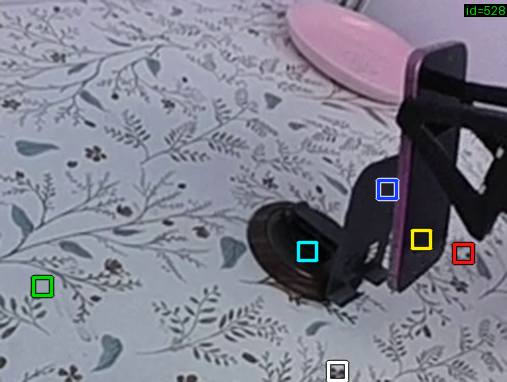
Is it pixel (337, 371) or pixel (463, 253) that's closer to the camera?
pixel (337, 371)

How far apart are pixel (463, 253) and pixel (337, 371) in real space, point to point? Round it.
22 centimetres

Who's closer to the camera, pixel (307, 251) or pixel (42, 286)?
pixel (42, 286)

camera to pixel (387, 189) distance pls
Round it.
44 centimetres

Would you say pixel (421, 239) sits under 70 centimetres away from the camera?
yes

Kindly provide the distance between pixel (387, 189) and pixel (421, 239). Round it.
5 centimetres

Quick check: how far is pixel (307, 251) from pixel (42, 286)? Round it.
19 centimetres

